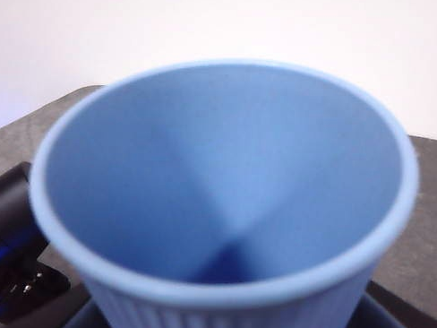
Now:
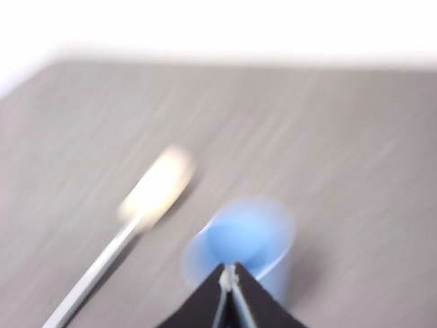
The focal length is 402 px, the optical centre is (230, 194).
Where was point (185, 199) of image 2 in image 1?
hidden
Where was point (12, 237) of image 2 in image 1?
hidden
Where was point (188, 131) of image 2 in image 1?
hidden
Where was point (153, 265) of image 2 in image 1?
hidden
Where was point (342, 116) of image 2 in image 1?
hidden
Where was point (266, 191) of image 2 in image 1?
hidden
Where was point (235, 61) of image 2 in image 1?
hidden
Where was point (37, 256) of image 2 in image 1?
hidden
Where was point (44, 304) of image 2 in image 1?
out of view
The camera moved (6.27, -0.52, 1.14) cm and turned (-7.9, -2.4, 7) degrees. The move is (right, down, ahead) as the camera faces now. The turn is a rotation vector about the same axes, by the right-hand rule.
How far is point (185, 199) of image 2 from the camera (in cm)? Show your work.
Match in image 1: hidden, so can't triangulate
Depth: about 55.7 cm
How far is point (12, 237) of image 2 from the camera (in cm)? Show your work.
Match in image 1: hidden, so can't triangulate
Depth: about 55.8 cm
